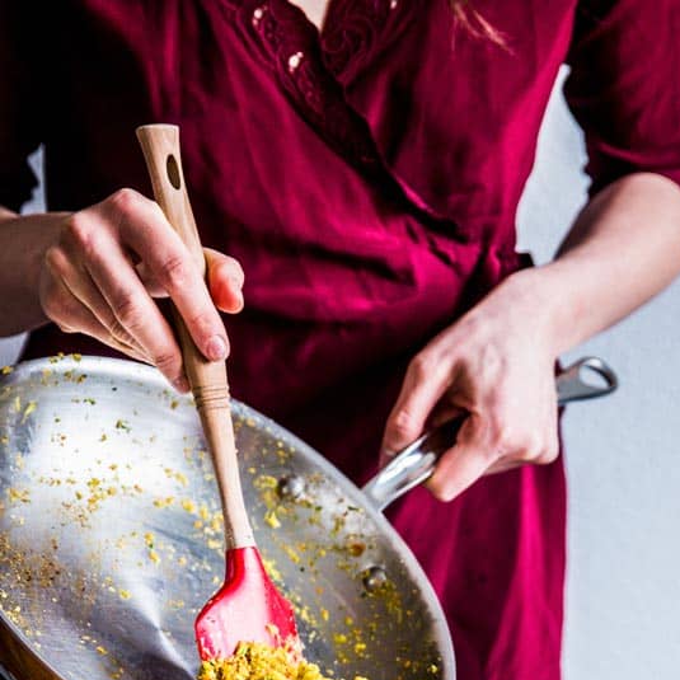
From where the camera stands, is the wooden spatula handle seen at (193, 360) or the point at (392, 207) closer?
The wooden spatula handle seen at (193, 360) is in front.
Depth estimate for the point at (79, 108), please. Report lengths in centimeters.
Approximately 140.3 centimeters.
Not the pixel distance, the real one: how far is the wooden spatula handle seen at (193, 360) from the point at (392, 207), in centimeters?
34.0 centimeters
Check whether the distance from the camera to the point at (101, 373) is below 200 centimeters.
yep
